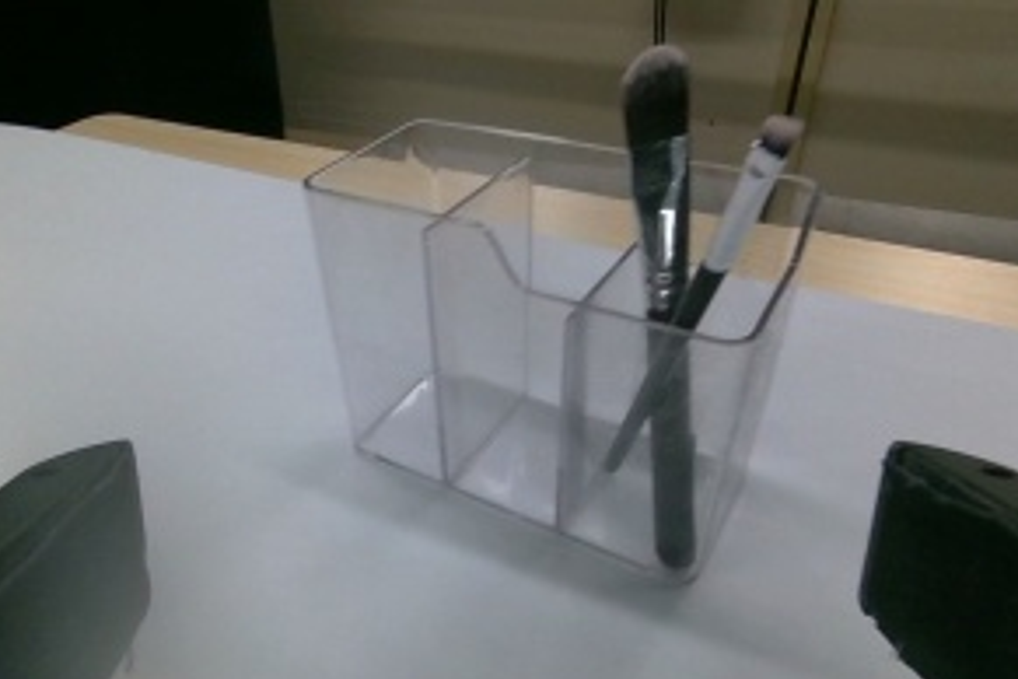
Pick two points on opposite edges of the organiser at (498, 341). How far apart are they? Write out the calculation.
Real size ≈ 11.2 cm
Edges: (484, 497), (573, 144)
Apparent size = sqrt((573 - 484)^2 + (497 - 144)^2) = 364 px
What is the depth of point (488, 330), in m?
0.20
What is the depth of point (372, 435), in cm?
26.6
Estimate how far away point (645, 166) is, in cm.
20.8
